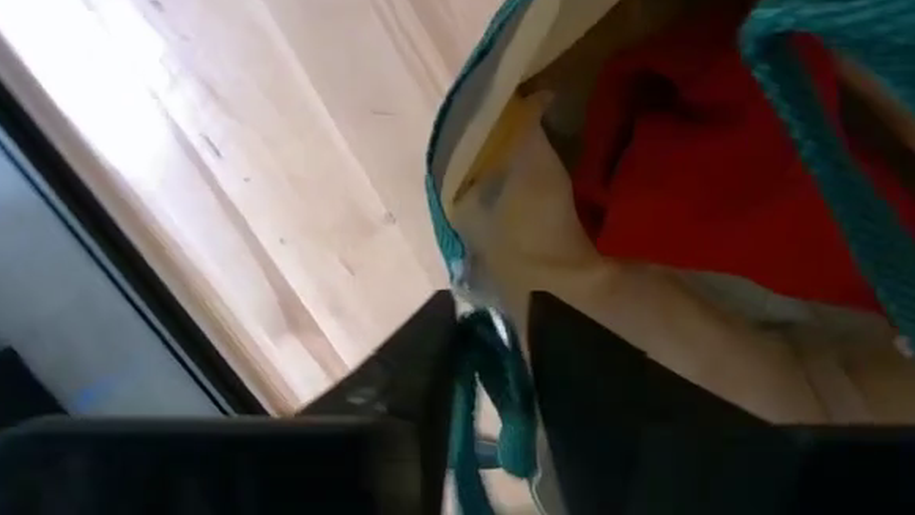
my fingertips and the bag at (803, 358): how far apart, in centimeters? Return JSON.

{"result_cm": 18.1}

